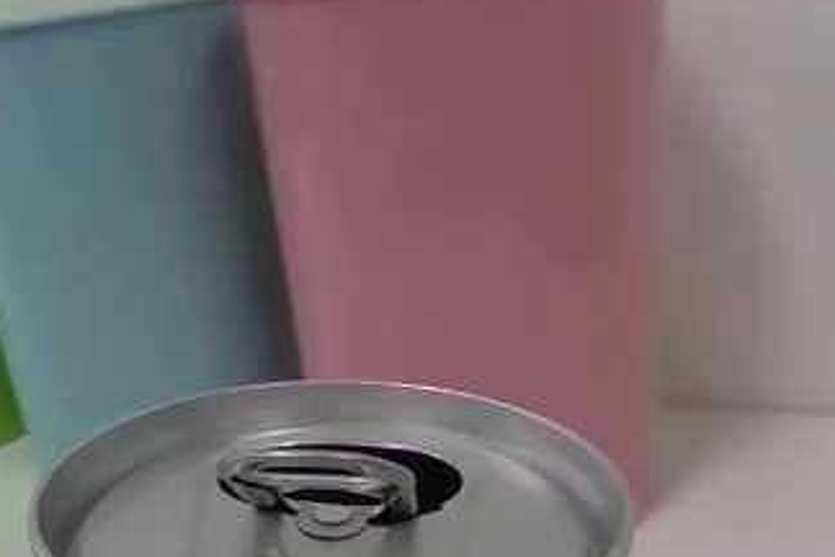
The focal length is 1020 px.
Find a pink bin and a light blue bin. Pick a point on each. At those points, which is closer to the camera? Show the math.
Pink bin: pixel (467, 174), depth ~ 33.8 cm
Light blue bin: pixel (114, 215), depth ~ 42.9 cm
Comparison: 33.8 < 42.9
Closer to the camera: pink bin
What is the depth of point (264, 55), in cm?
35.6
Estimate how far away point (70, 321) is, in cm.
45.1
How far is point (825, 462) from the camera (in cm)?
45.0
